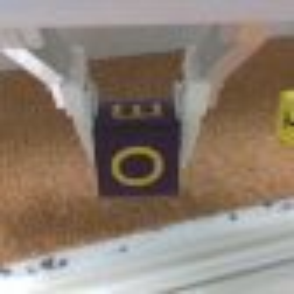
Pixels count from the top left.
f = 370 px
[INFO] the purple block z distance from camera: 158mm.
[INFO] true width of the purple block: 35mm.
